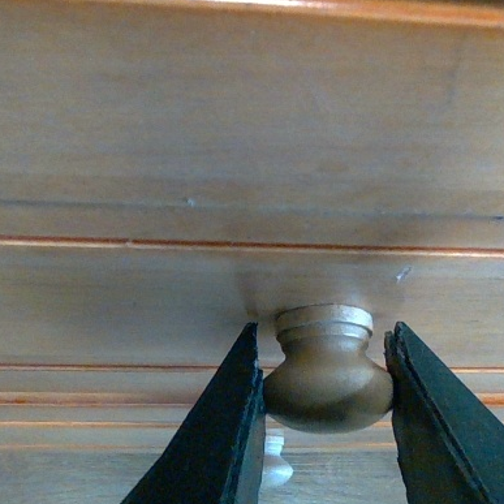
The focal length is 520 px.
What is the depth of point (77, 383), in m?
0.131
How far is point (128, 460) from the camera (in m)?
0.380
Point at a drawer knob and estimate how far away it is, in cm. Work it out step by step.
Location: (328, 373)
Opposite edges: (328, 305), (328, 433)
Apparent span = 433 - 305 = 128 px
True span ≈ 2.1 cm
Distance from the camera = focal length · true span / apparent span = 520 · 2.1 / 128 = 8.5 cm
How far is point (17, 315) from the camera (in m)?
0.086
